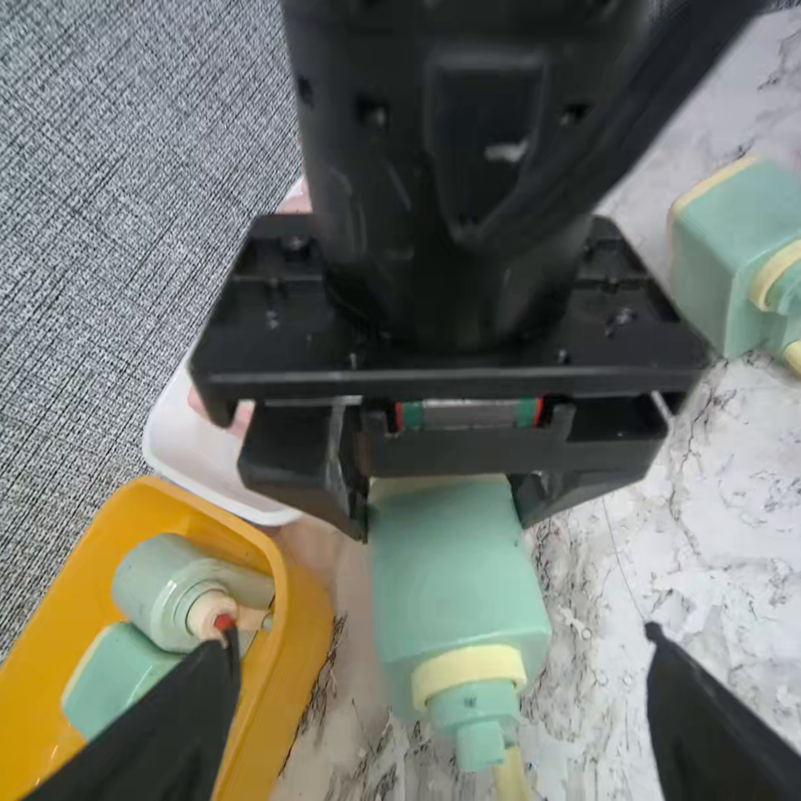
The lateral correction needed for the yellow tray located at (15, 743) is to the left.
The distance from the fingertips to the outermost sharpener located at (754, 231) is nine inches.
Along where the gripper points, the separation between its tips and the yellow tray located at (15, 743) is five inches.
